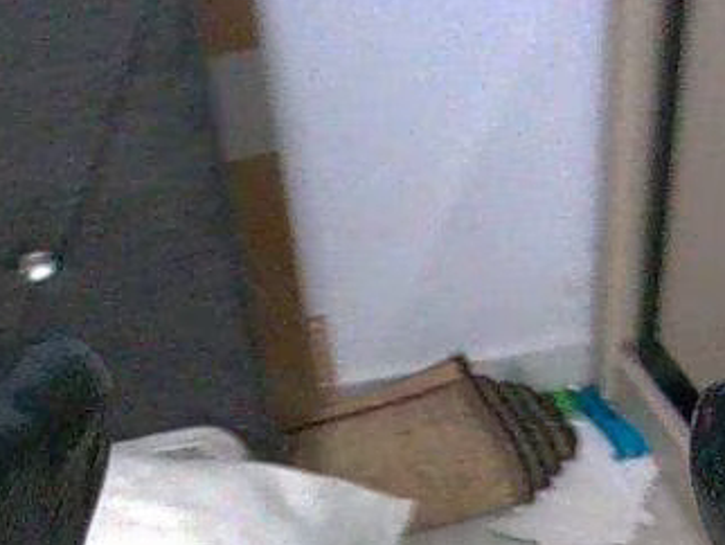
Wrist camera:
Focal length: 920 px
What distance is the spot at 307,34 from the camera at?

96.2 cm

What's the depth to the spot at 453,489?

102.9 cm

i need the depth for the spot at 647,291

110.1 cm

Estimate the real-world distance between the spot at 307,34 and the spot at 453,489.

51.8 cm

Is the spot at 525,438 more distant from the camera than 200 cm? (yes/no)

No

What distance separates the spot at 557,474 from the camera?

108.1 cm

